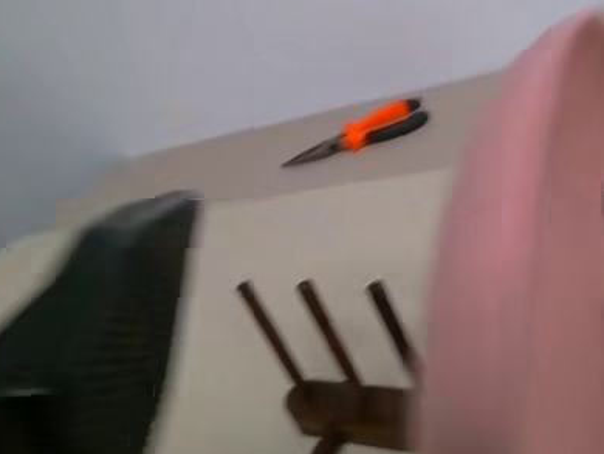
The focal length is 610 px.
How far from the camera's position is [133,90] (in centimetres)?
83.0

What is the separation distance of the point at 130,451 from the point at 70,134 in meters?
0.911

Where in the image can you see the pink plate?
[545, 312]

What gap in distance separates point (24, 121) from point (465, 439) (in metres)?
0.967

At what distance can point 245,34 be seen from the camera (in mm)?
716

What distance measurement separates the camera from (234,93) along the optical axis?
77.1cm

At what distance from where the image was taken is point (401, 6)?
2.039ft

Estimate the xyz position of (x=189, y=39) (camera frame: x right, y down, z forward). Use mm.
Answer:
(-139, -233, 751)

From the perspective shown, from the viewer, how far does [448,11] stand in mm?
606

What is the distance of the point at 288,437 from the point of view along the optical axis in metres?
0.340

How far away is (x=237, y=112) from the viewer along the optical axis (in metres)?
0.785

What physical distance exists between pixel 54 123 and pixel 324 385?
73.1 cm

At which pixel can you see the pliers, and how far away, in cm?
(363, 132), 61.2 cm

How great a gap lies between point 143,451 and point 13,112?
3.155ft

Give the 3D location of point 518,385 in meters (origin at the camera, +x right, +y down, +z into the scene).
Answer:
(0.032, 0.024, 0.091)

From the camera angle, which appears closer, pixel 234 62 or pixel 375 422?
pixel 375 422

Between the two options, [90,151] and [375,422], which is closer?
[375,422]

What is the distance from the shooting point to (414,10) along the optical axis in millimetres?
619
